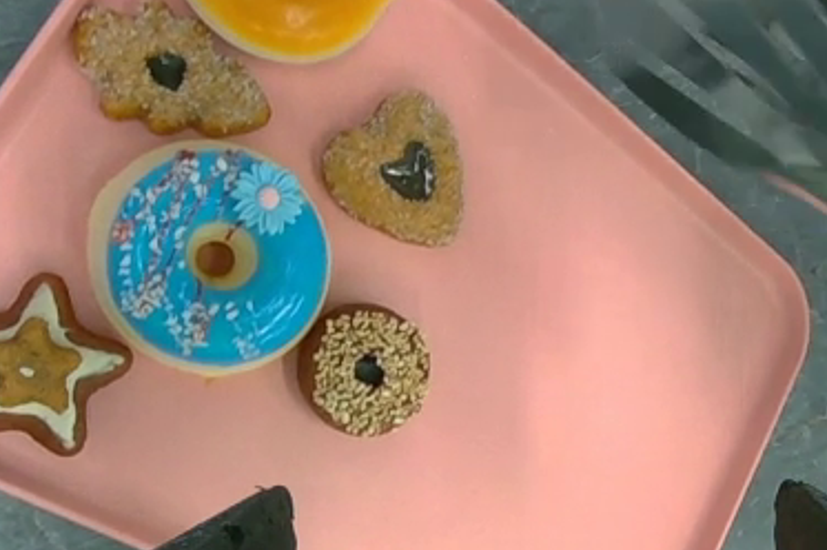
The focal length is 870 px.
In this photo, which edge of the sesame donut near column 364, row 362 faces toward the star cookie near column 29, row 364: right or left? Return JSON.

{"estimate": "left"}

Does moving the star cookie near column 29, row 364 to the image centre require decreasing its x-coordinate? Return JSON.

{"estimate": "no"}

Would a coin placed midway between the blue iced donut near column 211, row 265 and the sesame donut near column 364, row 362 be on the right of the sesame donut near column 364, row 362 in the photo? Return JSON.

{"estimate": "no"}

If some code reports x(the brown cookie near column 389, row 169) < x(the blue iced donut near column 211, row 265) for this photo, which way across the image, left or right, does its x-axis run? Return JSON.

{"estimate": "left"}

